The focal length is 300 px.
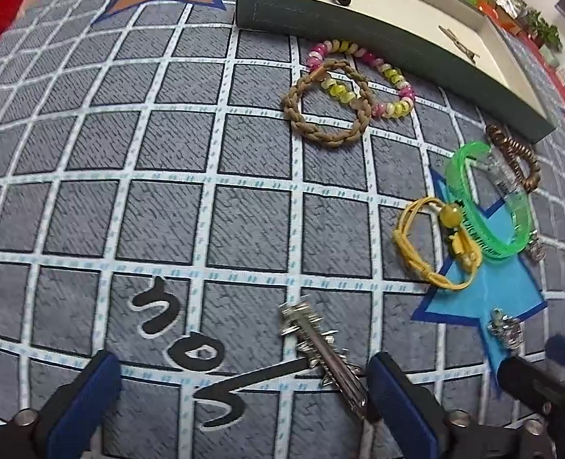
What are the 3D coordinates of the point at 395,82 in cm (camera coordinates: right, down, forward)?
(7.9, -10.1, 18.1)

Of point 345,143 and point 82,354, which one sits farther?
point 345,143

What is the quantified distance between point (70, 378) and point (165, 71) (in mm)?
168

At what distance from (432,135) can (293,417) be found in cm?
17.8

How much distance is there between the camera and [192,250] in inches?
4.71

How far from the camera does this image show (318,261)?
0.421 ft

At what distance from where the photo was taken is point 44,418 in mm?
50

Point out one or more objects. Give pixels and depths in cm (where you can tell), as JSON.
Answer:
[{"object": "gold clip", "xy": [459, 42]}, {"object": "pink-and-yellow bead bracelet", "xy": [368, 74]}, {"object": "braided bracelet", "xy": [326, 103]}, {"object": "silver spiked hair clip", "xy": [321, 357], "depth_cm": 11.1}]

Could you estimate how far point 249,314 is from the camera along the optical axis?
0.115 meters

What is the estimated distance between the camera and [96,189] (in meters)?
0.120

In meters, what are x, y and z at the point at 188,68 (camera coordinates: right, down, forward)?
(-0.051, -0.096, 0.155)

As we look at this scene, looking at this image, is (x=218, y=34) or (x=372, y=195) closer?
(x=372, y=195)

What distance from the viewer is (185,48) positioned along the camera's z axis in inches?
6.35

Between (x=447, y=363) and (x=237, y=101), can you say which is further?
(x=237, y=101)

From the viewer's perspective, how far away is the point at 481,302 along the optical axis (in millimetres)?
140

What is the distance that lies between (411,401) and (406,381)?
1.1cm

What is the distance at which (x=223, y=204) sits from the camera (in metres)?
0.129

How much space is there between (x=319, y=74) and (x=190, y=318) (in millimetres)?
145
